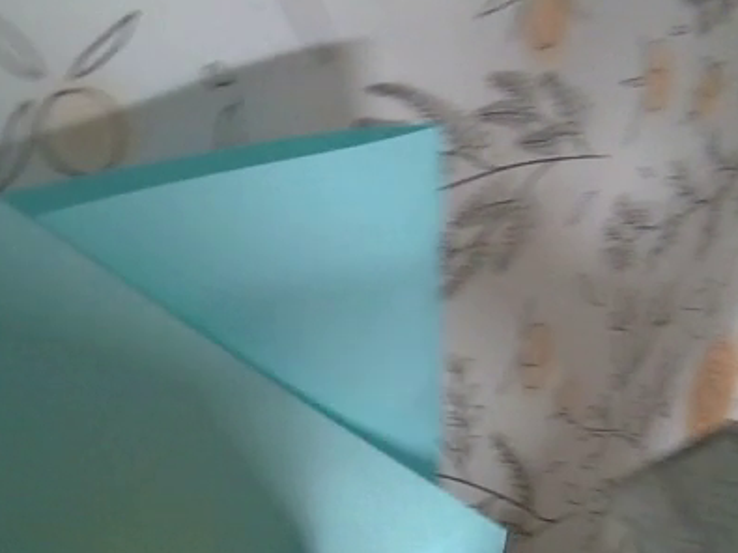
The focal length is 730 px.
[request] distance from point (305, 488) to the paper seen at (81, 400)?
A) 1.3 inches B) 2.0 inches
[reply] A
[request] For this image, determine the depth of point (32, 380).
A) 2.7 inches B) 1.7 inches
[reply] A
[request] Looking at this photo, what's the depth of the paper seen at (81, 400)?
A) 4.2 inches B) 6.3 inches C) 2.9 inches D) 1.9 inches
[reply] C
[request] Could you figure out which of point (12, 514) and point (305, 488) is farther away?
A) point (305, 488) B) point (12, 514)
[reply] A
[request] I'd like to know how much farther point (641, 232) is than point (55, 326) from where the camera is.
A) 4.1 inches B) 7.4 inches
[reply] A
